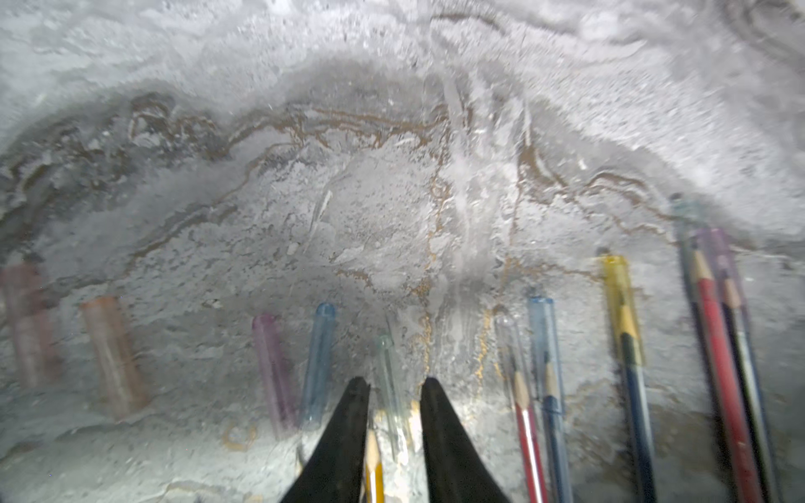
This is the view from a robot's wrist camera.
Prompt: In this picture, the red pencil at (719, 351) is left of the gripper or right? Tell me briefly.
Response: Right, no doubt.

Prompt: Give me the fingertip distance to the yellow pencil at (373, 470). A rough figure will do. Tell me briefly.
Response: 5 cm.

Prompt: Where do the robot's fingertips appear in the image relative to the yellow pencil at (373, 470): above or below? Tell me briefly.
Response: The robot's fingertips appear above the yellow pencil at (373, 470) in the image.

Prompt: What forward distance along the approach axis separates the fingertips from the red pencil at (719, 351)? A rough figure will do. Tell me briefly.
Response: Approximately 3 cm.

